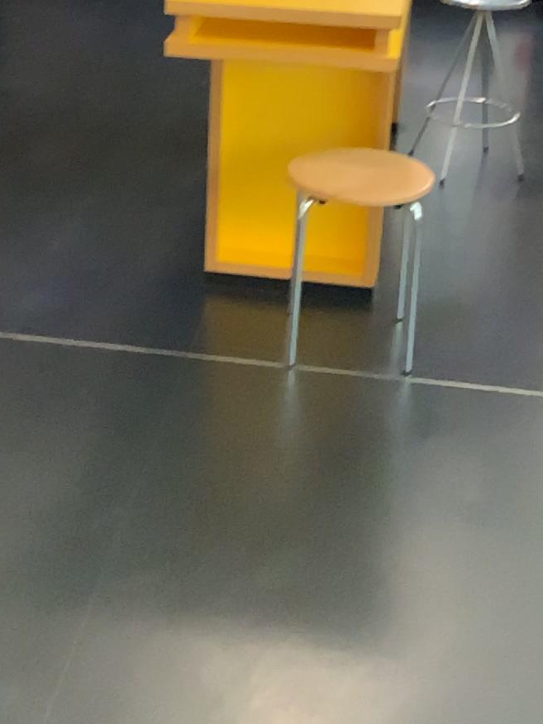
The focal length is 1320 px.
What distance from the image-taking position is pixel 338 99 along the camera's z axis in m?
3.33

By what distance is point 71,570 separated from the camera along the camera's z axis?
8.16 ft

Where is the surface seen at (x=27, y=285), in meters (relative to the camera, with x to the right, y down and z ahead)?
(-0.65, -0.20, 3.52)

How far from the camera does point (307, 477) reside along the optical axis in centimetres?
279

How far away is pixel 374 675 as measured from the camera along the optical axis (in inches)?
90.1

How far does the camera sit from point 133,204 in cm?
403

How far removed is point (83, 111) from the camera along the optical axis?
473 cm

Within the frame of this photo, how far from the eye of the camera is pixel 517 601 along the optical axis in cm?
248

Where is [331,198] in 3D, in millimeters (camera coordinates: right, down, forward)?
(150, -404, 3266)

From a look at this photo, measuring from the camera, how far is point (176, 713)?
2.19 meters

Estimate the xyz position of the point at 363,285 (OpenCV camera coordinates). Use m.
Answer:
(0.25, -0.21, 3.58)

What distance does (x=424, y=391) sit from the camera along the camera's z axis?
3136 millimetres
